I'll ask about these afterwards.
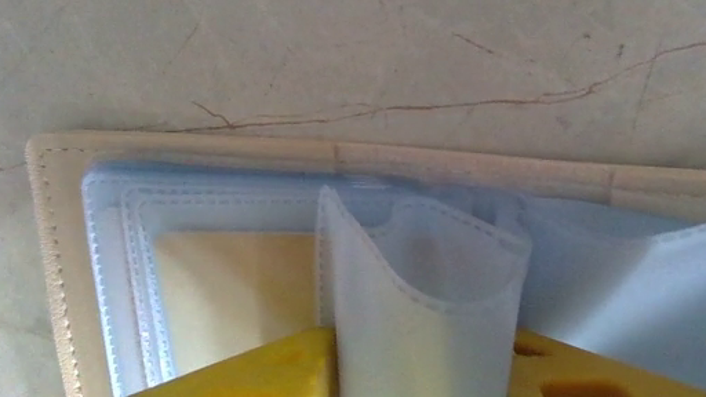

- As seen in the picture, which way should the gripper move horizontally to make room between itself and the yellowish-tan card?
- Right.
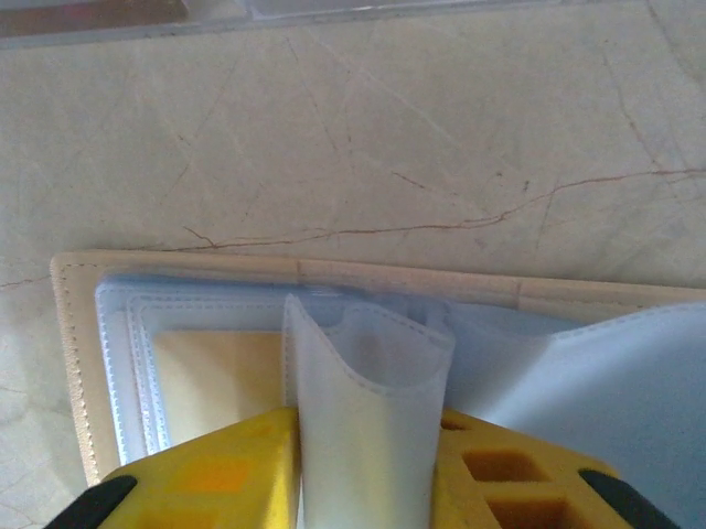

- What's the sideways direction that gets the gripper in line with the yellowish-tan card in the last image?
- Left.
